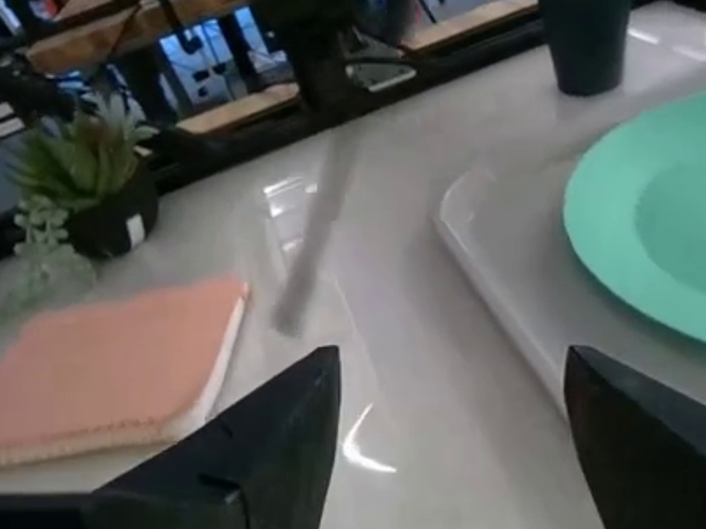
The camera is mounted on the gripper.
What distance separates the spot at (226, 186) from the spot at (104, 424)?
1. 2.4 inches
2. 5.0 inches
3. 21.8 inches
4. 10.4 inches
4. 10.4 inches
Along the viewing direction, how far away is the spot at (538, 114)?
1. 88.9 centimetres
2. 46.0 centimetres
2. 46.0 centimetres
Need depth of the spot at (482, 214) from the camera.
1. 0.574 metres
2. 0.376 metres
2. 0.376 metres
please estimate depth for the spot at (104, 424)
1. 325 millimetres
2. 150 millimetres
1. 325 millimetres
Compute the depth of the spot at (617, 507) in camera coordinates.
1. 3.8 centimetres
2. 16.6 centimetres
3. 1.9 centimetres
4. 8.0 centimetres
4. 8.0 centimetres
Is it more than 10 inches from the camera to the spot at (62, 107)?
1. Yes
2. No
1. Yes
